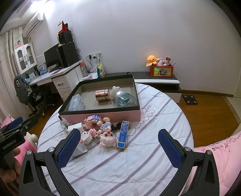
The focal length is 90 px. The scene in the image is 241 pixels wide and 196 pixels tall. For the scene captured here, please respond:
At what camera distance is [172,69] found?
1.052 meters

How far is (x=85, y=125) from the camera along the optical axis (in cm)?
26.2

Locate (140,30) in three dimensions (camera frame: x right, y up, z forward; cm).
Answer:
(30.8, 102.1, 98.0)

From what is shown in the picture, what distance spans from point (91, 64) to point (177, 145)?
1620 mm

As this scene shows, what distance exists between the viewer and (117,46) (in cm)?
119.4

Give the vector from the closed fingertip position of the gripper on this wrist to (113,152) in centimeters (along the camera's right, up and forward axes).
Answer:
(-1.3, -8.6, 8.2)

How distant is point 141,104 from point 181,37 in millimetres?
1413

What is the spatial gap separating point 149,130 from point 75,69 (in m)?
1.390

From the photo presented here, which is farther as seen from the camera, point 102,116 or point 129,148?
point 102,116

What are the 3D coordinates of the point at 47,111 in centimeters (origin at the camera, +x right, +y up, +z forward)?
(-157.4, -17.6, 161.6)

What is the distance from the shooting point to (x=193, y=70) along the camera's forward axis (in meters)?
1.135

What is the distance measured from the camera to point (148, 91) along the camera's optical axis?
0.389 m

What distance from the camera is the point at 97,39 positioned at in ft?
3.801

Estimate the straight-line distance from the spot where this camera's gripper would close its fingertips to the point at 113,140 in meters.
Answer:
0.104

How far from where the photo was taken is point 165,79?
3.635ft

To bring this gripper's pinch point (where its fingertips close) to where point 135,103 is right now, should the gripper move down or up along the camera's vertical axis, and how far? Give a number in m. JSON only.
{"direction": "up", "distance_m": 0.037}

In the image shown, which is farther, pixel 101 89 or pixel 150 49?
pixel 150 49

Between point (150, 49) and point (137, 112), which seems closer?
point (137, 112)

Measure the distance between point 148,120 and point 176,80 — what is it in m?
1.081

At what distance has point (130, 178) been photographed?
5.98 inches

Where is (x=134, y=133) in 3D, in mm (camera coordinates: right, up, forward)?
(43, -83, 247)

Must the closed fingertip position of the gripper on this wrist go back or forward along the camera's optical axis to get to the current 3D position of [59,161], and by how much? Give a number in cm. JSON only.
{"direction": "back", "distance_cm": 7.5}

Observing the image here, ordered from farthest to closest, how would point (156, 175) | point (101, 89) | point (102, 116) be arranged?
point (101, 89) > point (102, 116) > point (156, 175)

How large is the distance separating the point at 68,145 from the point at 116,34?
1439 mm

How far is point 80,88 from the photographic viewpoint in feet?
1.516

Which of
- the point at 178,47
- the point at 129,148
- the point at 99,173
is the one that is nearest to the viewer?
the point at 99,173

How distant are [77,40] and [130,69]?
102.5 centimetres
